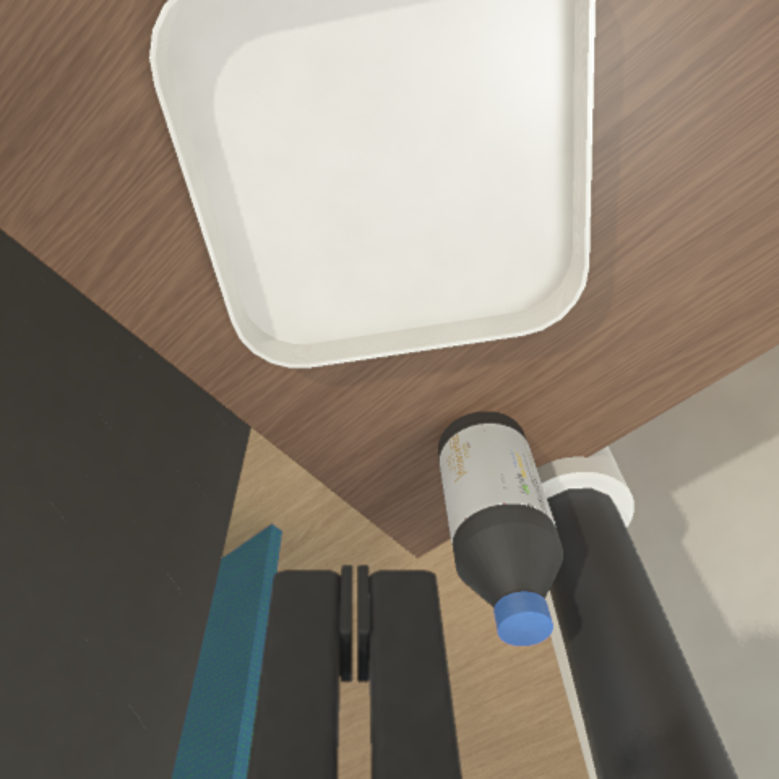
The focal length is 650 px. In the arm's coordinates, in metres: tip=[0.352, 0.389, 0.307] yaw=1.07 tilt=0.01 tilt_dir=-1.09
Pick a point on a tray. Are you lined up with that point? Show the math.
Tray: at (383, 166)
Spot straight below the gripper: (359, 164)
Error right in the image ≈ 0.013 m
Error up in the image ≈ -0.002 m
Image right, in the arm's axes = (cos(yaw), sin(yaw)) = (cos(1.07), sin(1.07)) = (0.480, 0.877)
Image up, in the arm's axes = (-sin(yaw), cos(yaw)) = (-0.877, 0.480)
Move = error right × image right + error up × image up = 0.013 × (0.480, 0.877) + (-0.002) × (-0.877, 0.480) = (0.008, 0.010) m
Target = tip + move = (0.352, 0.389) + (0.008, 0.010) = (0.360, 0.399) m
Length of the move = √(0.008² + 0.010²) = 0.013 m
Lined up (within 0.02 m)? 0.013 < 0.02, so yes
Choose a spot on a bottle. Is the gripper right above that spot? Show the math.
Bottle: at (500, 523)
Spot straight below the gripper: (359, 164)
Error right in the image ≈ 0.083 m
Error up in the image ≈ -0.174 m
Image right, in the arm's axes = (cos(yaw), sin(yaw)) = (cos(1.07), sin(1.07)) = (0.480, 0.877)
Image up, in the arm's axes = (-sin(yaw), cos(yaw)) = (-0.877, 0.480)
Move = error right × image right + error up × image up = 0.083 × (0.480, 0.877) + (-0.174) × (-0.877, 0.480) = (0.192, -0.011) m
Target = tip + move = (0.352, 0.389) + (0.192, -0.011) = (0.544, 0.378) m
Length of the move = √(0.192² + (-0.011)²) = 0.192 m
Lined up (within 0.02 m)? 0.192 ≥ 0.02, so no
